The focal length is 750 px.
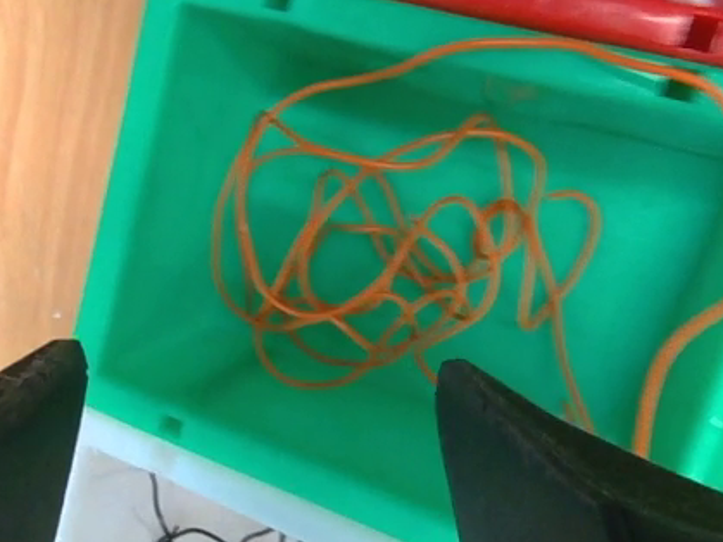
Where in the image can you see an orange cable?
(382, 258)

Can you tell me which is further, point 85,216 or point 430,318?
point 85,216

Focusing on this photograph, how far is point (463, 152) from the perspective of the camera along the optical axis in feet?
0.793

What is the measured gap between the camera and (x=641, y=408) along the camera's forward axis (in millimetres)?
224

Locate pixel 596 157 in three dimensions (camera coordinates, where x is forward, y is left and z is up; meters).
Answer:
(0.233, -0.069, 0.034)

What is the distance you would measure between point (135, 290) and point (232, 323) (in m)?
0.053

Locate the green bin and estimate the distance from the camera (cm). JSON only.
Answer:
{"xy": [140, 249], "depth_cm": 19.6}

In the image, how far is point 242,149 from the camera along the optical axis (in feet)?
0.767

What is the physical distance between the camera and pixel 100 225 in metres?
0.189

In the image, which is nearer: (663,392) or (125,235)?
(125,235)

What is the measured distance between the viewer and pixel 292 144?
0.827 feet

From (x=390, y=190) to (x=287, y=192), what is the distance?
0.036 meters

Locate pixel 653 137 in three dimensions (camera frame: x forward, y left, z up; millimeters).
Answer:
(215, -79, 37)

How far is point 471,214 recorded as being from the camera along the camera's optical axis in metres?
0.240

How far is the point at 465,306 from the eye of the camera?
24.6cm

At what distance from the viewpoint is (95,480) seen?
20.9cm

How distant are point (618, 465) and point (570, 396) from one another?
150 millimetres

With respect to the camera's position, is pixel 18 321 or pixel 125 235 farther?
pixel 18 321

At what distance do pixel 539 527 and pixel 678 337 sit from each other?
136mm
